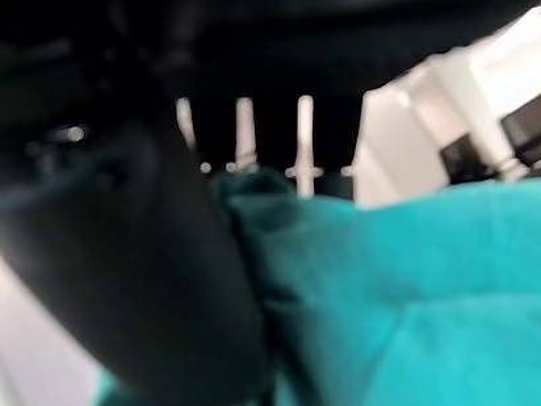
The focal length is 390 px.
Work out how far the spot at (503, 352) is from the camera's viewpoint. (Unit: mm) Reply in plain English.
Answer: The camera is 69 millimetres from the spot at (503, 352).
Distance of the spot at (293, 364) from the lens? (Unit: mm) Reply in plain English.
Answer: 78 millimetres from the camera.
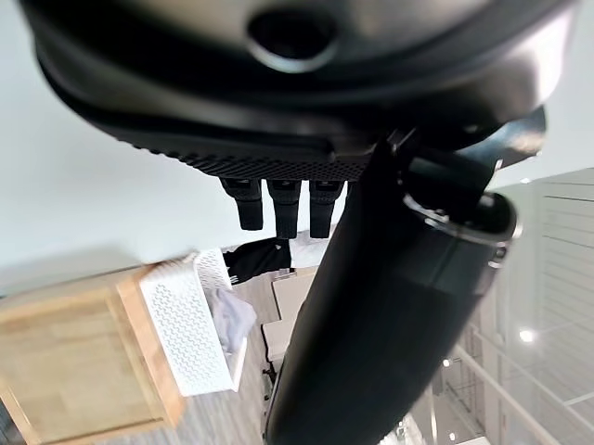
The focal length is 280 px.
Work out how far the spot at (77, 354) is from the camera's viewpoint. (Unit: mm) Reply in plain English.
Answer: The camera is 628 millimetres from the spot at (77, 354).
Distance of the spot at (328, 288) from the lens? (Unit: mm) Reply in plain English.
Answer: 85 millimetres from the camera.
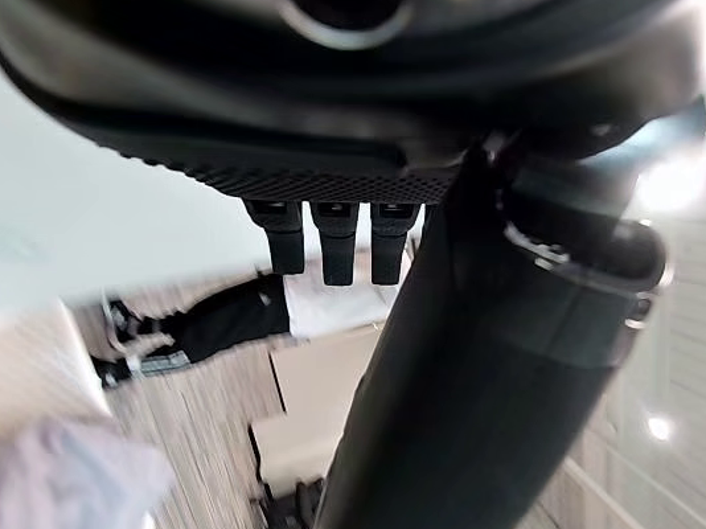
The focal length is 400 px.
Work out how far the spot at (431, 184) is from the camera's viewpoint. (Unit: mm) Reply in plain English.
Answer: The camera is 112 millimetres from the spot at (431, 184).
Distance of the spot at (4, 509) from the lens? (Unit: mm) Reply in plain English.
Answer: 388 millimetres from the camera.
